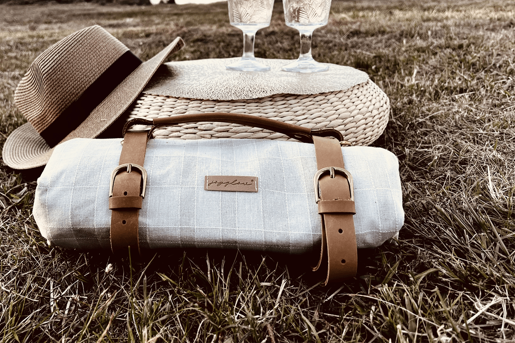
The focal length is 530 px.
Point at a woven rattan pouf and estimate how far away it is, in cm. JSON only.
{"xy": [287, 108], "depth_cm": 74.2}
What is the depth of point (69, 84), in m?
0.81
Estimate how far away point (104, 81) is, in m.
0.83
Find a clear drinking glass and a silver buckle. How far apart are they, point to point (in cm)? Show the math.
Clear drinking glass: pixel (306, 7), depth: about 78.5 cm
Silver buckle: pixel (333, 175), depth: about 58.0 cm
Offset across the image: about 22.5 cm
Depth offset = 78.5 - 58.0 = 20.5 cm
Straight-line distance = sqrt(offset across the image^2 + depth offset^2) = sqrt(22.5^2 + 20.5^2) = 30.4 cm
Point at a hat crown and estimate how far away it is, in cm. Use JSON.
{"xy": [65, 74], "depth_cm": 81.0}
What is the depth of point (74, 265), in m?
0.62
